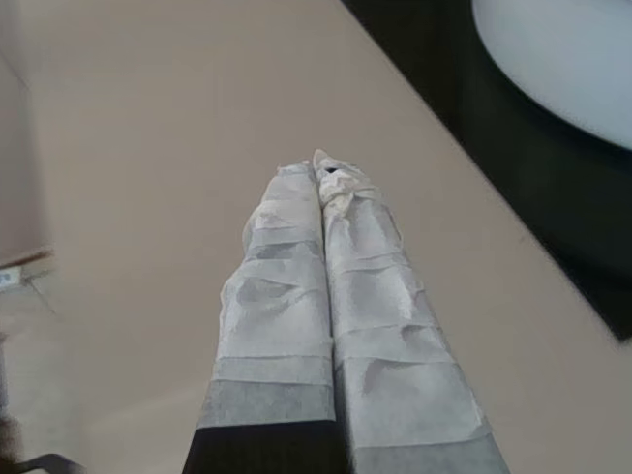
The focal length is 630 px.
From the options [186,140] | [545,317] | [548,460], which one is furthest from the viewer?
[186,140]

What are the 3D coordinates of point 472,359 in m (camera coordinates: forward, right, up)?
(0.317, 0.077, -0.060)

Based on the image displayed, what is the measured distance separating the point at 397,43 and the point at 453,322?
235 mm

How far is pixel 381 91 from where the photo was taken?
0.436 metres

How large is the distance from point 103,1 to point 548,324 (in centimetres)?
48.0

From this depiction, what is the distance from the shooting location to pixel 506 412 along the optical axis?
30.0cm

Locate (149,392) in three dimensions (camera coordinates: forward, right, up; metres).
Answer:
(0.322, -0.087, -0.081)

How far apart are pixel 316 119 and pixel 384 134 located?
0.050 metres

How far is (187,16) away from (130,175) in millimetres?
187

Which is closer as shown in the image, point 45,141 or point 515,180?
point 515,180

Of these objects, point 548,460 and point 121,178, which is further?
point 121,178

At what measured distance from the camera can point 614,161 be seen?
0.374 meters

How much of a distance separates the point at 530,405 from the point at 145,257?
0.744 feet

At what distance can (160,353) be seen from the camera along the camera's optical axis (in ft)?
1.098

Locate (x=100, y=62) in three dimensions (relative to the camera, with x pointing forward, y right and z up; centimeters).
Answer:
(50.6, -18.1, 14.7)

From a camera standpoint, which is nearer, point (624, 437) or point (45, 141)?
point (624, 437)

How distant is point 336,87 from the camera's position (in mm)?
446

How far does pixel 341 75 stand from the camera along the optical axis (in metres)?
0.452

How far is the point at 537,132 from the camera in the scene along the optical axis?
39.5 cm

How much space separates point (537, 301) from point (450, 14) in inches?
9.90

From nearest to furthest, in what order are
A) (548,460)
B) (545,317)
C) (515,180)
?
(548,460) < (545,317) < (515,180)

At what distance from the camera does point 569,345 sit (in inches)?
12.43

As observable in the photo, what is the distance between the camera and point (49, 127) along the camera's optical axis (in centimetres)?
46.3
